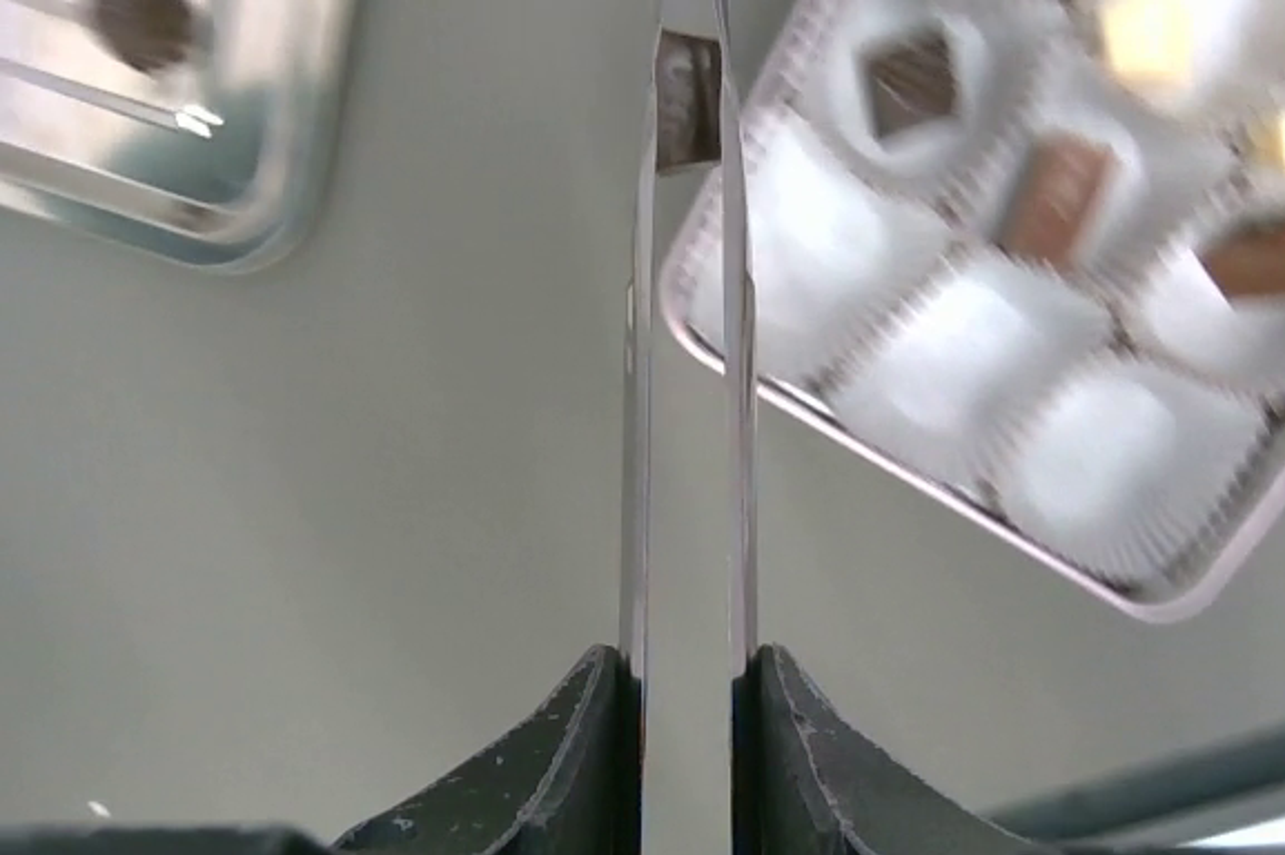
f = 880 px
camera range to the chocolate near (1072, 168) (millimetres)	255
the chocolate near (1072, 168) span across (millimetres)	22
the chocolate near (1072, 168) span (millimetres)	36
